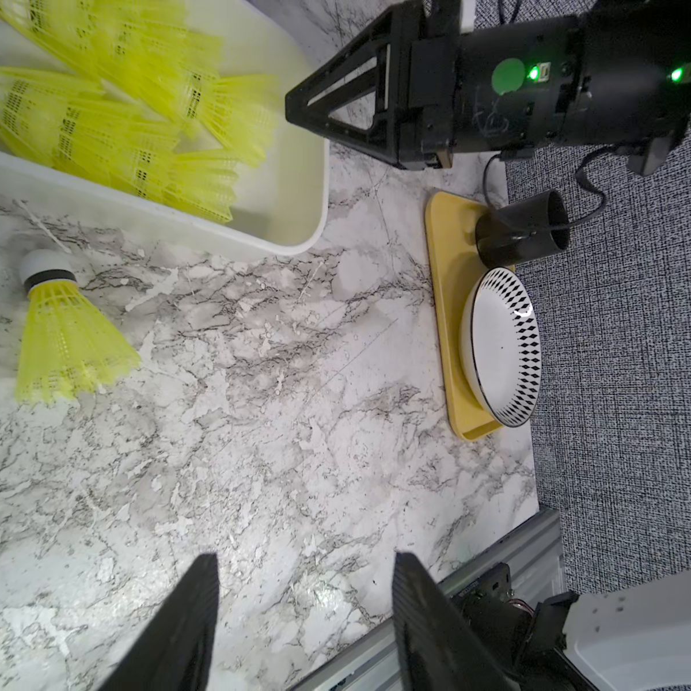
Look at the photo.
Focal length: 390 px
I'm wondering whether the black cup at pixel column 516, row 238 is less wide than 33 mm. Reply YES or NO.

NO

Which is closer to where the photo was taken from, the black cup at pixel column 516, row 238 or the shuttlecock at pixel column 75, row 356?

the shuttlecock

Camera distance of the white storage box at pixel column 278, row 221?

332 mm

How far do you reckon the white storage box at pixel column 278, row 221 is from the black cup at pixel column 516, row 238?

370 mm

